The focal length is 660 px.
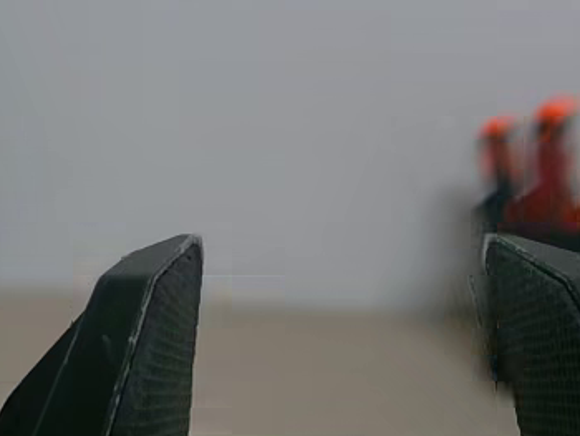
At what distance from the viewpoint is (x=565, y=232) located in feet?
1.42

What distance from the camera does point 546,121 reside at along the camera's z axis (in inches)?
17.28

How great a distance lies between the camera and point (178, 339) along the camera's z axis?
0.08 m

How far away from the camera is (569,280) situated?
3.04 inches

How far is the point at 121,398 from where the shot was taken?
0.211 ft

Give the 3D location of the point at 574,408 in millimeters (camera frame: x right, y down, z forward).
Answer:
(31, 21, 73)

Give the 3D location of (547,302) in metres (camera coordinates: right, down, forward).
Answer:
(0.031, 0.010, 0.079)

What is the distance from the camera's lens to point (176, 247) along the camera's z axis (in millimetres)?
92

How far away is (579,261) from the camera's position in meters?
0.08

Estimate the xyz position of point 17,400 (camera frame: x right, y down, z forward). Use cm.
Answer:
(-2.8, 1.9, 6.6)

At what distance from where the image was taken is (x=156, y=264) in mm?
82

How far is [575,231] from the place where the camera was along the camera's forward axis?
1.407 feet
